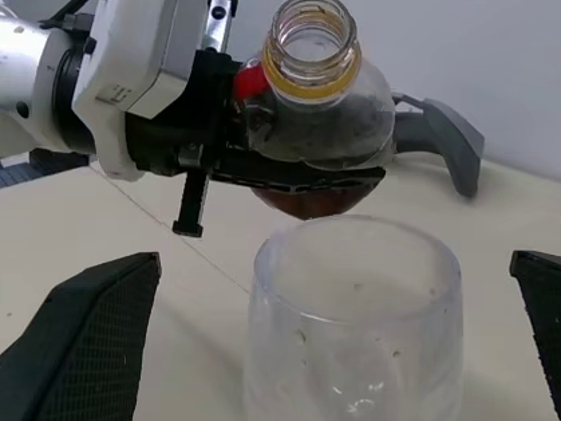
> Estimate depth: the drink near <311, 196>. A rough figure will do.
~22 cm.
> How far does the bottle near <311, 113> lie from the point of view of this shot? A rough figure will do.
~17 cm.
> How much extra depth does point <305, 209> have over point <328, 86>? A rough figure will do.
~6 cm.
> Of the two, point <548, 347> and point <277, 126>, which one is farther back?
Point <277, 126>.
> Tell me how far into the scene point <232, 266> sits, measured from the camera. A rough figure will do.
~47 cm.
